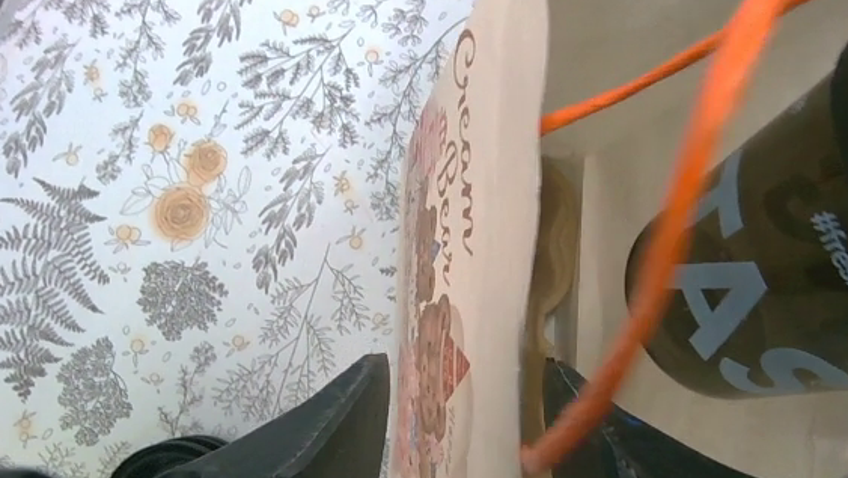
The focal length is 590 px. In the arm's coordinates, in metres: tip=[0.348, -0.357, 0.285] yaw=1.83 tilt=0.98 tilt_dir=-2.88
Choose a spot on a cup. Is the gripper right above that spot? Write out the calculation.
Cup: at (783, 294)
Going straight down, the gripper lands at: (466, 364)
Gap right in the picture ≈ 0.073 m
Gap up in the picture ≈ 0.018 m
Picture right, in the arm's axes = (cos(yaw), sin(yaw)) = (cos(1.83), sin(1.83)) = (-0.256, 0.967)
Picture up, in the arm's axes = (-sin(yaw), cos(yaw)) = (-0.967, -0.256)
Move = gap right × picture right + gap up × picture up = 0.073 × (-0.256, 0.967) + 0.018 × (-0.967, -0.256) = (-0.036, 0.066) m
Goal = tip + move = (0.348, -0.357) + (-0.036, 0.066) = (0.312, -0.291) m
Distance to move = √((-0.036)² + 0.066²) = 0.075 m
Lined up (within 0.02 m)? 0.075 ≥ 0.02, so no
